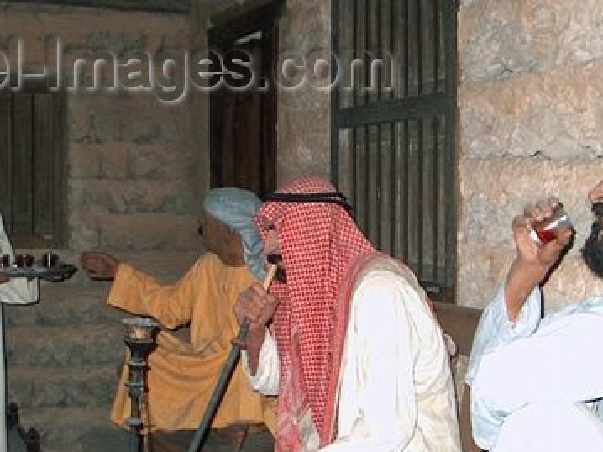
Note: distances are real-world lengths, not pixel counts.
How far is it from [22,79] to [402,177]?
306 cm

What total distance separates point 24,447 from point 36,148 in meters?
2.07

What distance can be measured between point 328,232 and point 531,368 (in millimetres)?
1055

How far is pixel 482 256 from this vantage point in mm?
3896

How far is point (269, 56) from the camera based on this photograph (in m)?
5.63

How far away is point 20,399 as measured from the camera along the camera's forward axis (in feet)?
21.4

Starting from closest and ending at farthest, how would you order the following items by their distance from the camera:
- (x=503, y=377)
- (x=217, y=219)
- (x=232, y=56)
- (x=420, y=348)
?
(x=503, y=377) < (x=420, y=348) < (x=217, y=219) < (x=232, y=56)

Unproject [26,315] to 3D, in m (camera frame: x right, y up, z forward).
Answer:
(-1.68, -0.54, 6.54)

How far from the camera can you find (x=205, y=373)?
16.3 feet

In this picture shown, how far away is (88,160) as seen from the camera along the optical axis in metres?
6.70

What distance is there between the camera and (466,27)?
3954 millimetres

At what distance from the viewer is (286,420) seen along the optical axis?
346 centimetres

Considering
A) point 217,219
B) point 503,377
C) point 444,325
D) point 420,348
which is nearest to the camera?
point 503,377

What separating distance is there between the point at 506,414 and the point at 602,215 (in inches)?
21.2

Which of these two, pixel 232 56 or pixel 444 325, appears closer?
pixel 444 325

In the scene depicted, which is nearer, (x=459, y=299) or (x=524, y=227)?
(x=524, y=227)

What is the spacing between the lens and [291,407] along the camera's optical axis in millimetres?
3469

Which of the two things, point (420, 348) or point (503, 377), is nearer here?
point (503, 377)

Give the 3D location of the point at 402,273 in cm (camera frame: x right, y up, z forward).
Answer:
(30, -14, 317)

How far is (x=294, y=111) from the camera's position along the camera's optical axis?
5.35 metres

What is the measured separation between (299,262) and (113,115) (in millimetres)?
3733

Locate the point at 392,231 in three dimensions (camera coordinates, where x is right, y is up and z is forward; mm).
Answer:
(380, -22, 4534)

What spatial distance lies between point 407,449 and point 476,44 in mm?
1538
